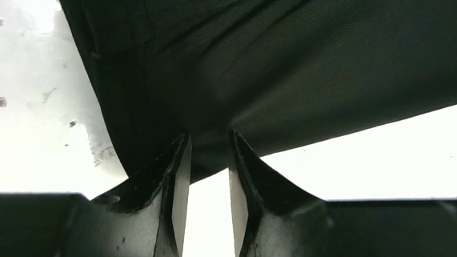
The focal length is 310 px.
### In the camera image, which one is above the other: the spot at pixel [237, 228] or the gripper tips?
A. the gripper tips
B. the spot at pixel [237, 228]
A

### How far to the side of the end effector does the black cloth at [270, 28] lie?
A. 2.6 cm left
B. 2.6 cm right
B

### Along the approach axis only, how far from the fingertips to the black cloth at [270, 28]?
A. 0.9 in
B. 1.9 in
A

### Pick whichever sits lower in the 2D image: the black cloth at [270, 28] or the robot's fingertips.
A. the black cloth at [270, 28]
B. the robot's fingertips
B

